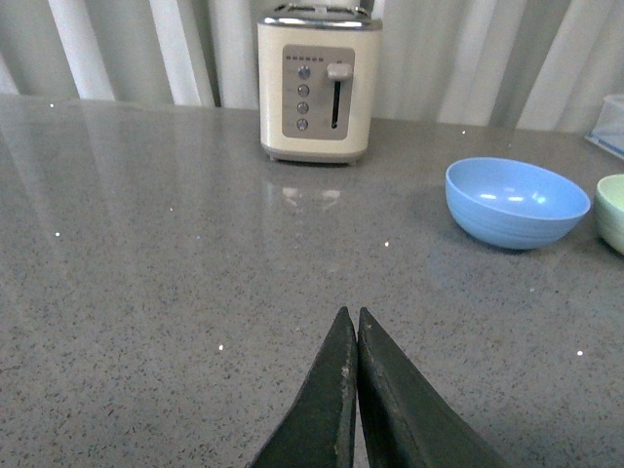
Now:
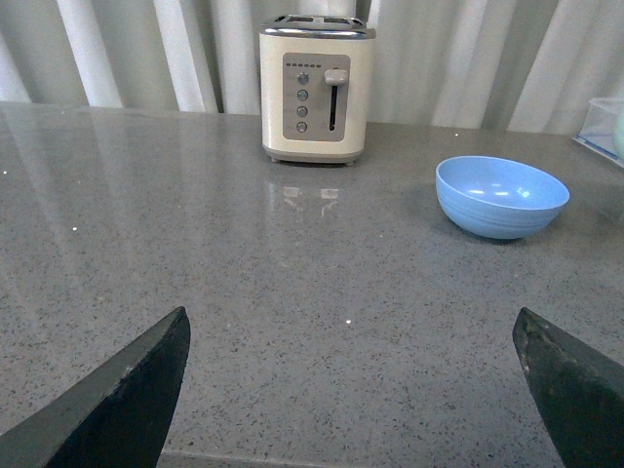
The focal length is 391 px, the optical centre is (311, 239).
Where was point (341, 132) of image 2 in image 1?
[344, 130]
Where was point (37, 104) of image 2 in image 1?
[25, 96]
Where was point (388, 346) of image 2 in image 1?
hidden
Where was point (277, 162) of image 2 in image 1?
[276, 161]
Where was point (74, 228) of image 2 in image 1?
[57, 234]
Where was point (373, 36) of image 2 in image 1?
[380, 27]
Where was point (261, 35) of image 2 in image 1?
[260, 26]
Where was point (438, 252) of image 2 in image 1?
[447, 262]
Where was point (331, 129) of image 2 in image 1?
[334, 127]
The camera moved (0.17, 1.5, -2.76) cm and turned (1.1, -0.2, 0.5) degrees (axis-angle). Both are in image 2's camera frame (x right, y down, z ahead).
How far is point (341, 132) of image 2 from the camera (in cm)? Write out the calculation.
Match in image 1: (344, 130)
Lens distortion: small
Corrected for the turn = (344, 130) rotated by (-1.1, 0.2, -0.5) degrees = (344, 138)
Parallax in y = 138 - 132 = 6 px, too small to triangulate
Estimated depth ≈ 53.3 cm
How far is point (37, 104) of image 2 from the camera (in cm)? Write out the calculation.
Match in image 1: (25, 96)
Lens distortion: small
Corrected for the turn = (25, 96) rotated by (-1.1, 0.2, -0.5) degrees = (28, 107)
Parallax in x = 28 - 37 = -9 px, too small to triangulate
Estimated depth ≈ 80.0 cm
